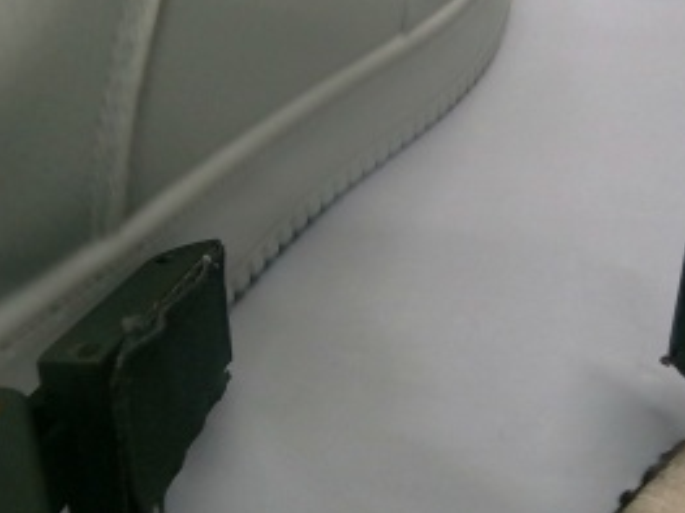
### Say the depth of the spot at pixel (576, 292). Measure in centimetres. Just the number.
12.5

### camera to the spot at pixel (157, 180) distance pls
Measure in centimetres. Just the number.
10.2

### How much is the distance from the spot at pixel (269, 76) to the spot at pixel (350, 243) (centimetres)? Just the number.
4.6

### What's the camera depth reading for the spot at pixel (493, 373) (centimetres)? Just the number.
11.5

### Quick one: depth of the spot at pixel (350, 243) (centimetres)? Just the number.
14.0

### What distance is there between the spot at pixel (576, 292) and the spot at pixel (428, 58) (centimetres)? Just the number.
7.2

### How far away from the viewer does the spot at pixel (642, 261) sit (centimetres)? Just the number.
12.8

